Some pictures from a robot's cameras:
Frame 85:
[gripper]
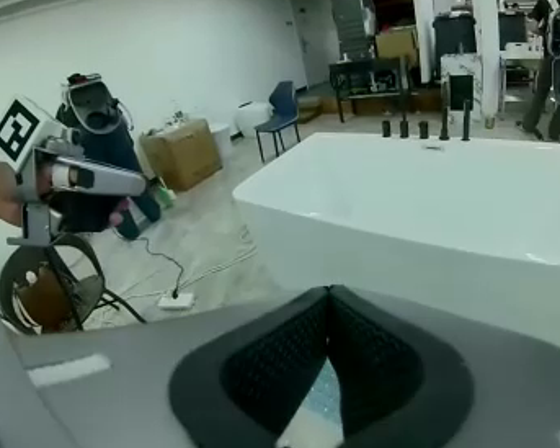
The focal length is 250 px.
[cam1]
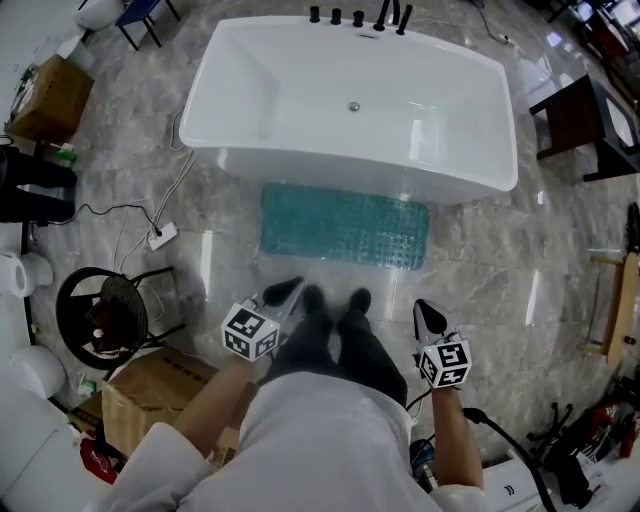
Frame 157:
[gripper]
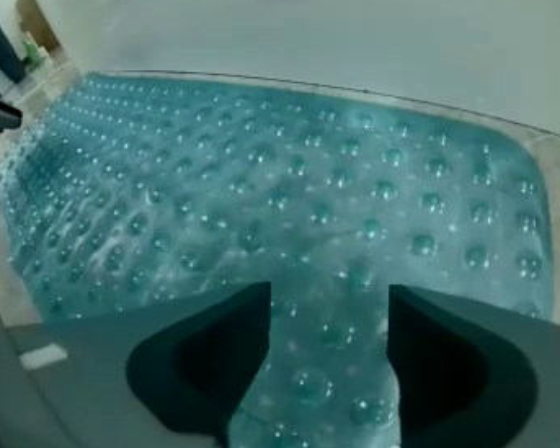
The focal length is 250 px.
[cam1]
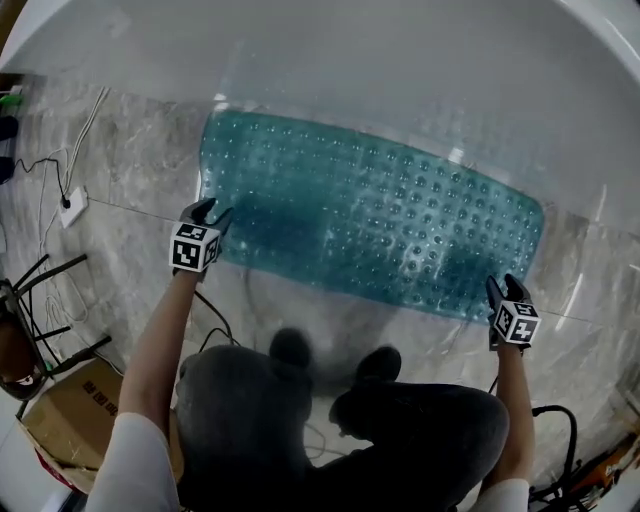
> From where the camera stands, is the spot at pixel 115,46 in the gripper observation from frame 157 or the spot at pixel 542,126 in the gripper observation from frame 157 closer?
spot at pixel 542,126 in the gripper observation from frame 157
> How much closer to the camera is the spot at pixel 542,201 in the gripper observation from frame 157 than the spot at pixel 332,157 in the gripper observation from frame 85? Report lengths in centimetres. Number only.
125
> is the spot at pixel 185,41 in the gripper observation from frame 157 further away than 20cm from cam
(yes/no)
yes
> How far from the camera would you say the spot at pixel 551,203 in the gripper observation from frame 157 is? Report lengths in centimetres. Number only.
14
